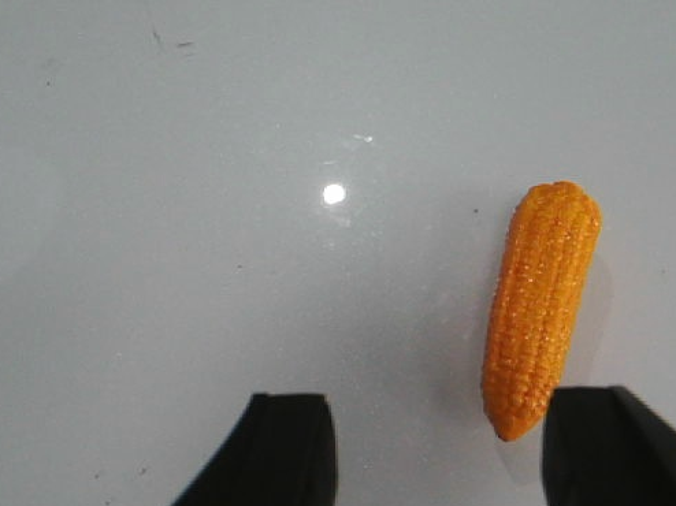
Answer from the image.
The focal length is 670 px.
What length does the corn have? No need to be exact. 14cm
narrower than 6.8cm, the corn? Yes
